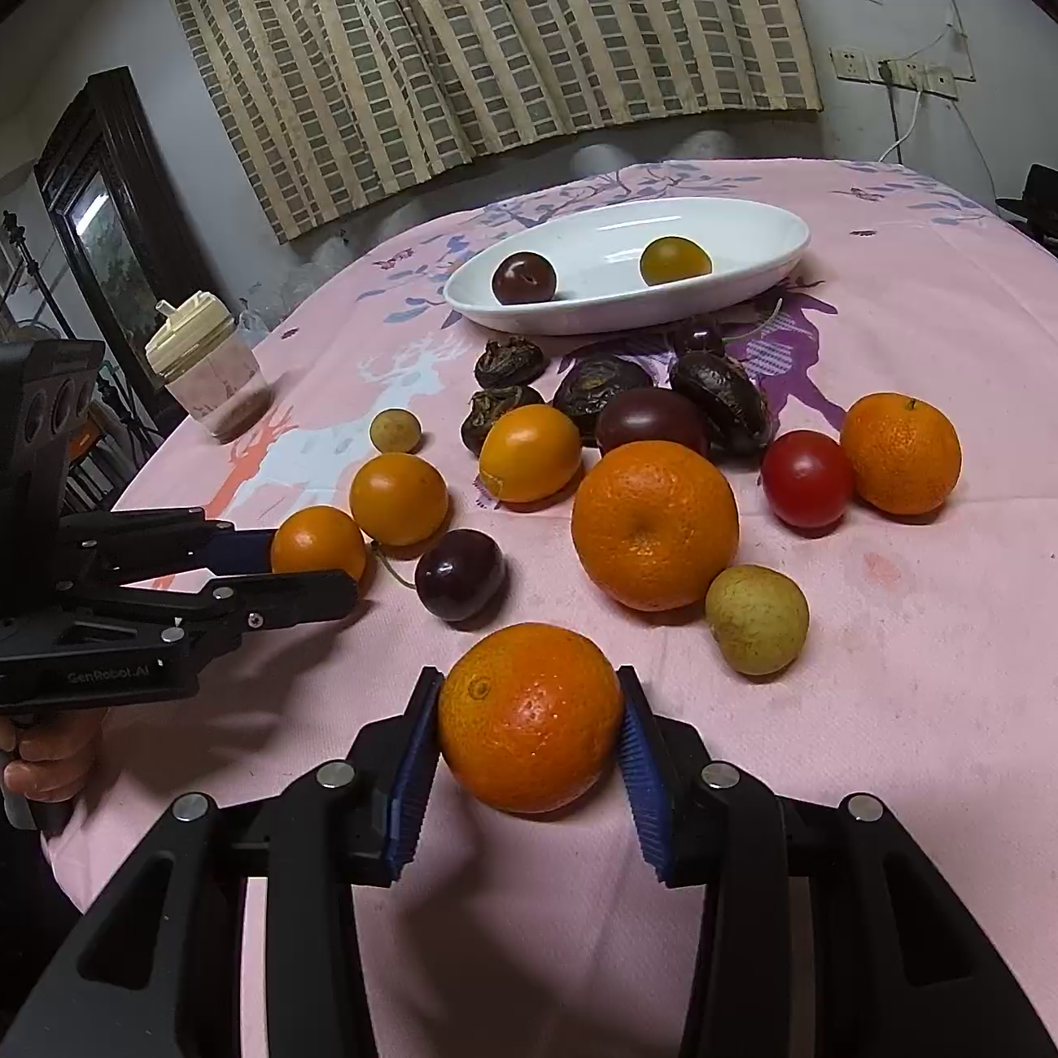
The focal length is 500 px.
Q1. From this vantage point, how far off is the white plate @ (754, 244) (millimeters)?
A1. Approximately 285 mm.

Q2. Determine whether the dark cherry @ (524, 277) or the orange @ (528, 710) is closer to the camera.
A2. The orange is closest.

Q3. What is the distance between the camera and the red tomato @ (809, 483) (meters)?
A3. 0.129 m from the camera.

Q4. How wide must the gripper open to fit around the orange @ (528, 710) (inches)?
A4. Around 1.5 in, I'd say.

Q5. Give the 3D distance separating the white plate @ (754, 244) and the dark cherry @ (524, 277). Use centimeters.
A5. Best guess: 17.4 cm.

